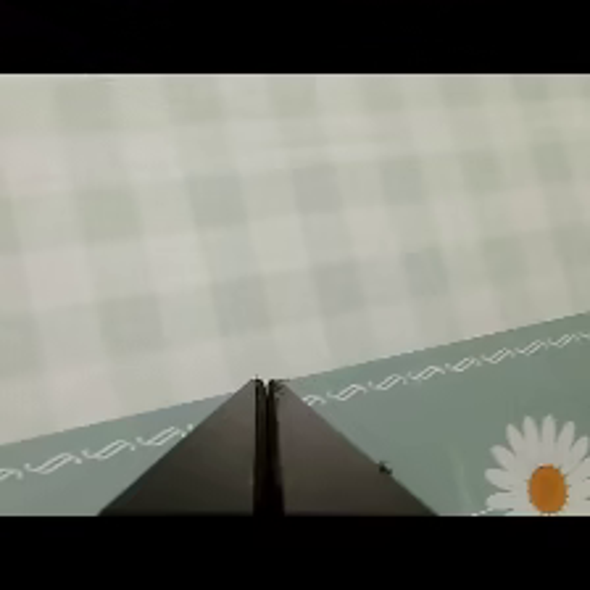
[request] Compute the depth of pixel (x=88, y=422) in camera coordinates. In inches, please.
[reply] 15.6
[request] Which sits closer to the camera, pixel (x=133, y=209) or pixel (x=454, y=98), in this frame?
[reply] pixel (x=133, y=209)
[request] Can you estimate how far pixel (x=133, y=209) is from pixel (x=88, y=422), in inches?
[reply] 5.5
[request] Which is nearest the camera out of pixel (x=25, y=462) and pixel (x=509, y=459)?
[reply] pixel (x=25, y=462)
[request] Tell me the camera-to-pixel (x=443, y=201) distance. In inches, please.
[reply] 19.6
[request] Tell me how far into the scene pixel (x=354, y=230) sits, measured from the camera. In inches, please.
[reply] 18.6
